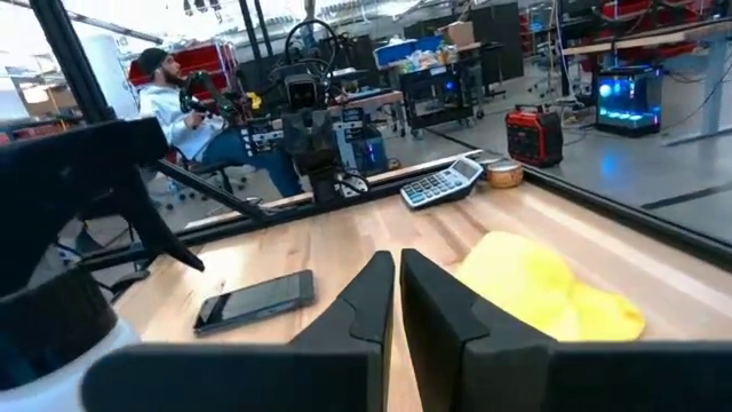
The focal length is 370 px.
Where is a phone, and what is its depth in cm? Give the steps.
Pixel: (280, 295)
Opposite edges: (196, 320), (312, 286)
Span in the image = √((312 - 196)² + (320 - 286)²) = 121 px
Actual span ≈ 15.2 cm
Distance = focal length · actual span / span in the image = 370 · 15.2 / 121 = 46.5 cm
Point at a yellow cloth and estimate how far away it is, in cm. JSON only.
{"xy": [515, 270], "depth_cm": 34.2}
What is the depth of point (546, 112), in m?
2.887
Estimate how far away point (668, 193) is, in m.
2.115
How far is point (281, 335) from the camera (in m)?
0.409
